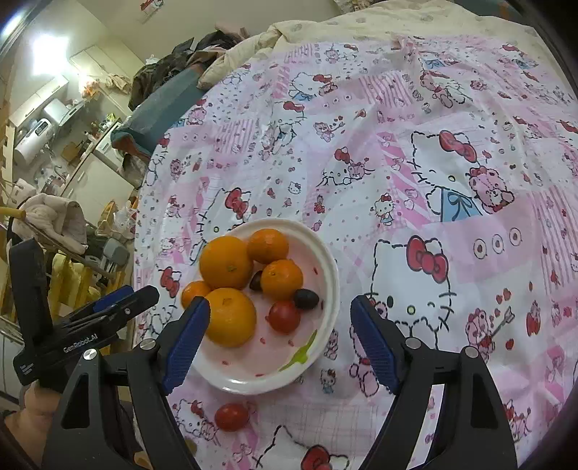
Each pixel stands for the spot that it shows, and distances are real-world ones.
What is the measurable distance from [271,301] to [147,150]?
1.458 ft

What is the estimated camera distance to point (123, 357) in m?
0.06

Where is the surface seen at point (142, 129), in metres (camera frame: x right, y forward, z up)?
(-0.311, 0.386, 0.249)

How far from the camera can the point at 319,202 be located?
0.26m

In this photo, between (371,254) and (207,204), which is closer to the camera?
(371,254)

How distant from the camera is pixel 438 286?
150 mm

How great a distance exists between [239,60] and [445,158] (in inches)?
30.34

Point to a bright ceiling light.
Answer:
(49, 54)

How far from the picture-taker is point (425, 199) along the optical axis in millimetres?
187

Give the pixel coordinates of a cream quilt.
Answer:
[361, 21]

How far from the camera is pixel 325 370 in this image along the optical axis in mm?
167

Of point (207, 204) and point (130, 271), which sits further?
point (130, 271)

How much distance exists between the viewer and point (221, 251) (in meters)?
0.23

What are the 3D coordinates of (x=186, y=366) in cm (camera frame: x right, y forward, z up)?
(-4.0, 7.7, -5.3)

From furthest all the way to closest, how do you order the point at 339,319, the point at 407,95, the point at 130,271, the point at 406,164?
the point at 130,271 > the point at 407,95 > the point at 406,164 > the point at 339,319

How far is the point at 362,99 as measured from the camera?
30.3 centimetres

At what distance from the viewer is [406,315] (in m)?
0.15

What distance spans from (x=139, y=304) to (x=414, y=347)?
0.634 ft

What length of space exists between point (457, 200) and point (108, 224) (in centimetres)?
219.3
